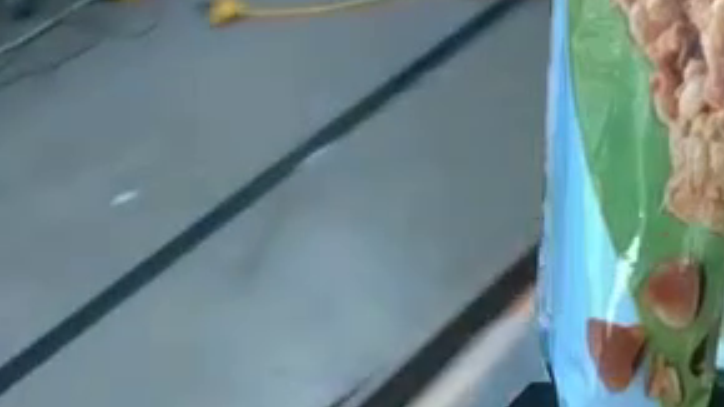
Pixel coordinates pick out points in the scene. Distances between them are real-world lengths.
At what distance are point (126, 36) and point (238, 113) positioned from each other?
26.37 inches

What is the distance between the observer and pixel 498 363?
0.558 meters

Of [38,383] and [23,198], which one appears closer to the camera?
[38,383]

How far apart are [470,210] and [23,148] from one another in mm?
1343

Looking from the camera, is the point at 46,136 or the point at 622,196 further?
the point at 46,136

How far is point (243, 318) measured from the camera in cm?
185.3

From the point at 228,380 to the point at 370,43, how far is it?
1.197 metres

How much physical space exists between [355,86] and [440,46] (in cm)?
28.4

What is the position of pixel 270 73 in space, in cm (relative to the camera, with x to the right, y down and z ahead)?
(-25.4, -37.9, 252.7)

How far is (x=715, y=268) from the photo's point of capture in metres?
0.073

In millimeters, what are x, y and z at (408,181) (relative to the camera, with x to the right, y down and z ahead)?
(122, -55, 2049)

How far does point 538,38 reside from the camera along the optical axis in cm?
235.2

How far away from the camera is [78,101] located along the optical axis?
2.634 metres

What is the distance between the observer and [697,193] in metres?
0.072

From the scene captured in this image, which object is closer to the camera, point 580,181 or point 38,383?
point 580,181

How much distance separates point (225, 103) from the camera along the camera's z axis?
2.470 metres

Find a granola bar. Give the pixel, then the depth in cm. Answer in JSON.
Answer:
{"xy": [670, 116], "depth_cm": 7.1}

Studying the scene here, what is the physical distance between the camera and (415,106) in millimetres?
2260
